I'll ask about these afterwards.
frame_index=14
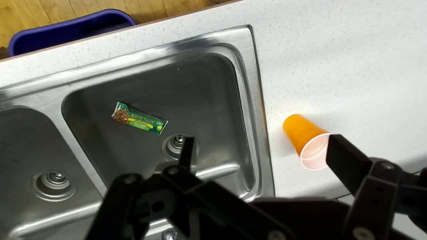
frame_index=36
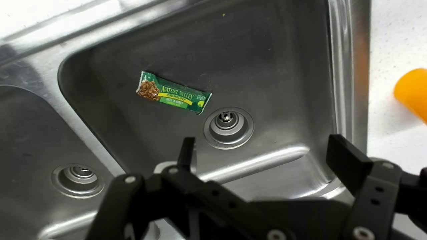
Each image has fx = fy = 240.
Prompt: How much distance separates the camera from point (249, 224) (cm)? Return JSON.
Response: {"answer_cm": 7}

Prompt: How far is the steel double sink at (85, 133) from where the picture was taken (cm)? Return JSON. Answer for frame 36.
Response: {"answer_cm": 36}

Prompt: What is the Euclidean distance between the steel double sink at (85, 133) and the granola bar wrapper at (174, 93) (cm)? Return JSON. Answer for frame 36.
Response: {"answer_cm": 16}

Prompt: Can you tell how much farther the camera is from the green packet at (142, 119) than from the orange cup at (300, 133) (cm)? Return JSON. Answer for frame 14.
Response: {"answer_cm": 12}

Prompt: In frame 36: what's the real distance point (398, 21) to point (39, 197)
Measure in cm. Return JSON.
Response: {"answer_cm": 78}

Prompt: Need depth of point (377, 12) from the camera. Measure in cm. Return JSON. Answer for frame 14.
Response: {"answer_cm": 50}

